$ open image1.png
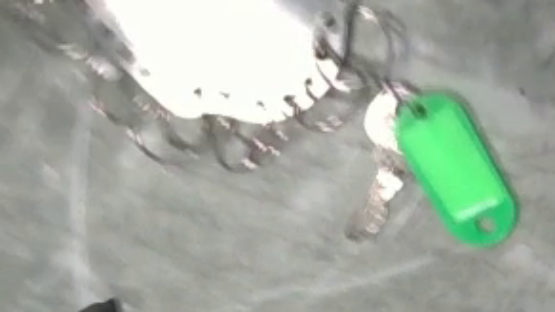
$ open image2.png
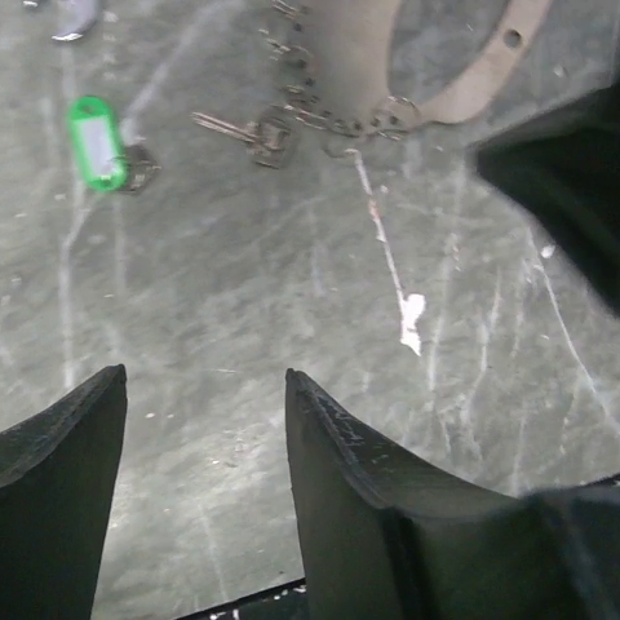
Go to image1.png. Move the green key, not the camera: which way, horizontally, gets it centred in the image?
Left.
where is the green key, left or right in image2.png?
Left.
